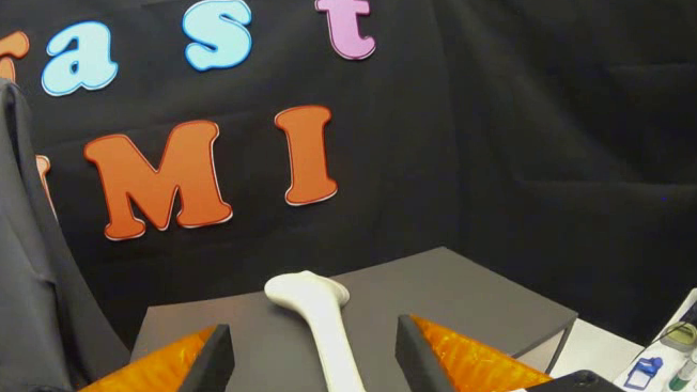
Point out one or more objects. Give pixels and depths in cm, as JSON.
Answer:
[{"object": "black cloth wall", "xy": [559, 108], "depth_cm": 90.7}, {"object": "grey tabletop", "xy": [473, 299], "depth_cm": 44.8}, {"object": "garment steamer", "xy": [331, 343], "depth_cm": 32.7}]

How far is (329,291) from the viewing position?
1.389ft

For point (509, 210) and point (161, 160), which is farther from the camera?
point (509, 210)

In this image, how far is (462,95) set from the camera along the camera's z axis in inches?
48.31

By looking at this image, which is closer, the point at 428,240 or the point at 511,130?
the point at 511,130

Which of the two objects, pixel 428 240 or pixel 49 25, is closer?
pixel 49 25

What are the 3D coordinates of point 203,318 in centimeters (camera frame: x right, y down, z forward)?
(-20.9, 21.4, 44.9)

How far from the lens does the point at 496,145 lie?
1159 millimetres

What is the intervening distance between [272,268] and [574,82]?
3.852 feet

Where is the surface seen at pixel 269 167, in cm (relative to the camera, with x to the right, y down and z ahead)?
(-23.2, -9.7, 99.8)

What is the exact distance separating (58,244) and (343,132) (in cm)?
93.7

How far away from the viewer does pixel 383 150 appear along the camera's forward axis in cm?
117.7

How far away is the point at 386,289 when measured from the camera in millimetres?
514

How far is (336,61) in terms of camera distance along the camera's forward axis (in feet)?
3.450

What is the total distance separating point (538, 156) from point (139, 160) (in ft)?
4.003

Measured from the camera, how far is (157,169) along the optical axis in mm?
826

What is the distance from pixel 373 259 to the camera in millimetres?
1241

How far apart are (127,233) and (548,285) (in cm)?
137.5
